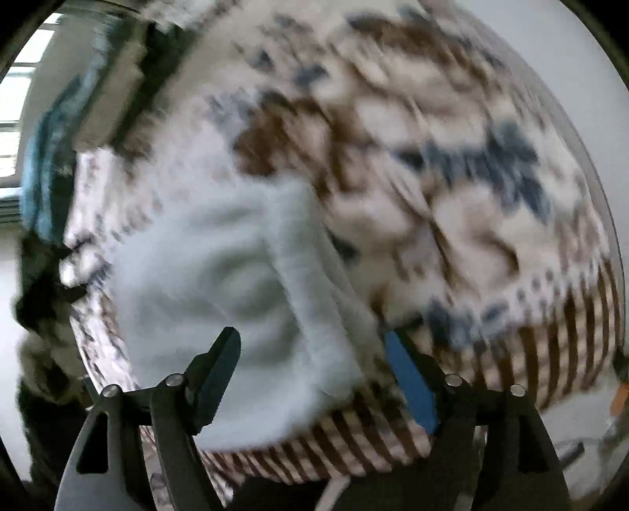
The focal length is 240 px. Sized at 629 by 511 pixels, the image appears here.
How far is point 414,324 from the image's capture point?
7.68 inches
